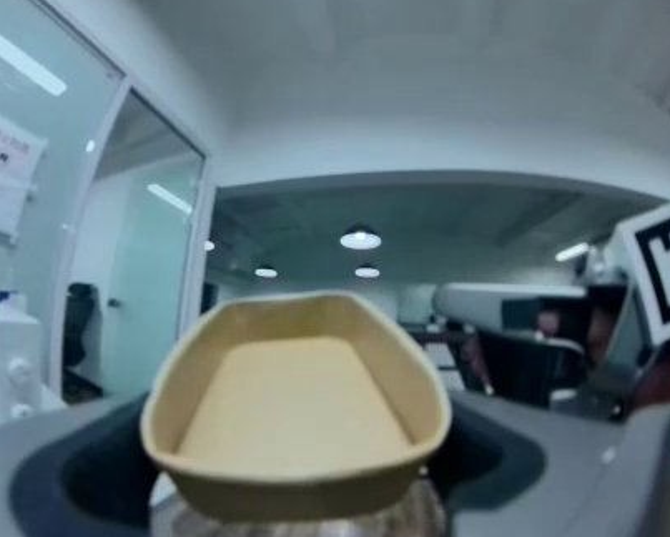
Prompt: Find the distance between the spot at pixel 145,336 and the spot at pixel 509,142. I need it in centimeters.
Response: 320.7 cm

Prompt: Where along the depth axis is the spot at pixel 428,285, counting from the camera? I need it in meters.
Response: 6.197 m from the camera.

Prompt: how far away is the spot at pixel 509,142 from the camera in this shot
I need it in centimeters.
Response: The spot at pixel 509,142 sits about 175.0 cm away.

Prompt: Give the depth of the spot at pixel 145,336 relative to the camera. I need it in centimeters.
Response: 149.4 cm or so.

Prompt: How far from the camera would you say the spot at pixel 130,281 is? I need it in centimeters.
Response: About 137.1 cm from the camera.

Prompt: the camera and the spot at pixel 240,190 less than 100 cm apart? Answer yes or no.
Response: no

